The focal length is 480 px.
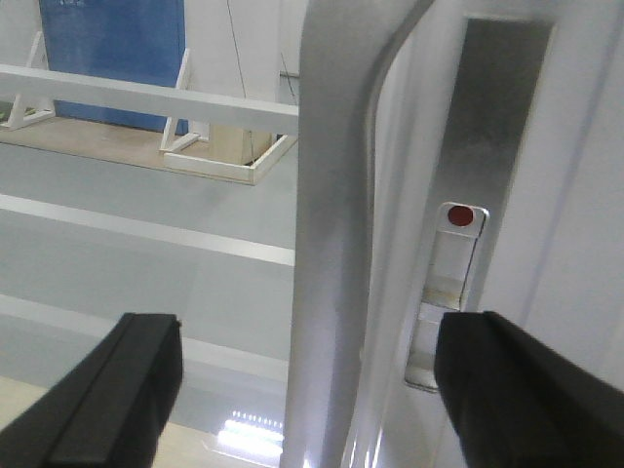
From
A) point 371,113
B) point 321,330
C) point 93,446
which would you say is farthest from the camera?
point 321,330

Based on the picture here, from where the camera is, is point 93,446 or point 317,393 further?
point 317,393

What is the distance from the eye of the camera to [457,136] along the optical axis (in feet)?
0.576

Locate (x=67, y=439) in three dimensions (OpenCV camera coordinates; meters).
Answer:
(-0.036, 0.032, 0.071)

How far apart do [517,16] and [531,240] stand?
8.1 centimetres

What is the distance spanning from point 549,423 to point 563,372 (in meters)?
0.011

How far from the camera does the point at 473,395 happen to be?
92 mm

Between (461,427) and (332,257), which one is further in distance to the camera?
(332,257)

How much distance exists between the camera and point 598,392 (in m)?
0.078

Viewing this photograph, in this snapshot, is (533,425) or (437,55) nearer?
(533,425)

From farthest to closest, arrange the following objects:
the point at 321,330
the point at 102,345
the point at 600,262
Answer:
1. the point at 600,262
2. the point at 321,330
3. the point at 102,345

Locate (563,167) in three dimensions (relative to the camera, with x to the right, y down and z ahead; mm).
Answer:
(90, -18, 172)

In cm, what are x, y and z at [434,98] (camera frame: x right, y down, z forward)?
(4.5, -4.3, 17.4)

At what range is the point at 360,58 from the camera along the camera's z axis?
123mm

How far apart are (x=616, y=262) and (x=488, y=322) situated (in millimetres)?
104

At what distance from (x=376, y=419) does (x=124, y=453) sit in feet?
0.616

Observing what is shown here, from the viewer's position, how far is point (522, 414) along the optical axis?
0.079 m

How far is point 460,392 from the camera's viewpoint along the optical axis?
10.0 centimetres

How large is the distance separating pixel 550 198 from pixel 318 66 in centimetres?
10.5

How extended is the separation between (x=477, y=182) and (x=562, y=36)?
55 millimetres

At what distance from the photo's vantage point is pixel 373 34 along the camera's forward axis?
0.417ft

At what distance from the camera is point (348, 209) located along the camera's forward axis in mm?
139

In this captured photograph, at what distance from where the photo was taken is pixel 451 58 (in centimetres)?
16.7
